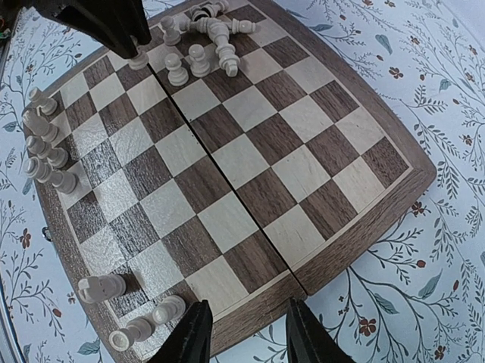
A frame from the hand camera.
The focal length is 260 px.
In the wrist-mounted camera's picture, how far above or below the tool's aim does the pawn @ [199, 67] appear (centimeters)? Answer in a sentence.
I'd say 8.7 cm up.

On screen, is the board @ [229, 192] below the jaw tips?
No.

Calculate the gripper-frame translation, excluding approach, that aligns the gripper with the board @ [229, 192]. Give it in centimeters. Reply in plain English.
1.0 cm to the left and 0.8 cm up, then it's aligned.

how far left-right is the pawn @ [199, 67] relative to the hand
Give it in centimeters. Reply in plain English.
3.5 cm to the left to line up with the pawn @ [199, 67].

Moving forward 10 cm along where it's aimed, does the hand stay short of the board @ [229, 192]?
no

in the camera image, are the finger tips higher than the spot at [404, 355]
Yes.

